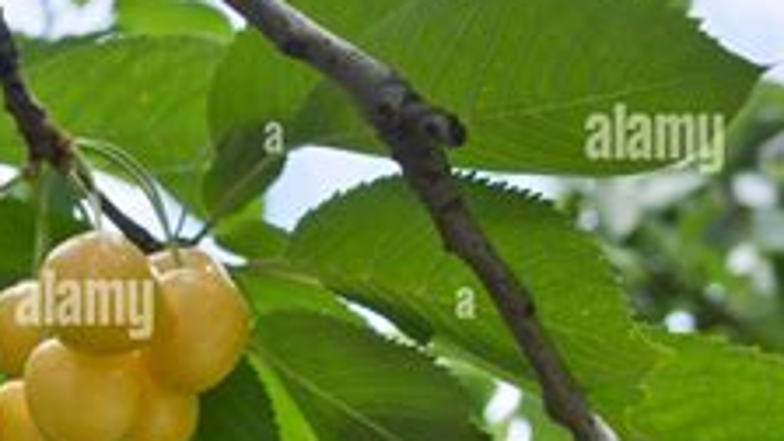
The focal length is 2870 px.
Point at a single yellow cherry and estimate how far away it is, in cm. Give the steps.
Position in the image: (197, 330)
Opposite edges: (187, 390), (208, 271)
Size in the image = sqrt((208 - 187)^2 + (390 - 271)^2) = 121 px
Real size: about 2.1 cm
Depth = focal length * real size / size in the image = 2870 * 2.1 / 121 = 49.8 cm
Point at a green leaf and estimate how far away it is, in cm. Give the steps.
Position in the image: (495, 75)
Opposite edges: (222, 68), (754, 82)
Size in the image = sqrt((754 - 222)^2 + (82 - 68)^2) = 532 px
Real size: about 9.2 cm
Depth = focal length * real size / size in the image = 2870 * 9.2 / 532 = 49.6 cm
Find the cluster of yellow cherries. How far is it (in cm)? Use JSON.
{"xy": [57, 365], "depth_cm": 49.9}
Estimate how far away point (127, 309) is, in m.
0.492
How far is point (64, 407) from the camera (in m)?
0.498
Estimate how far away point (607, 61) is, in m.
0.488
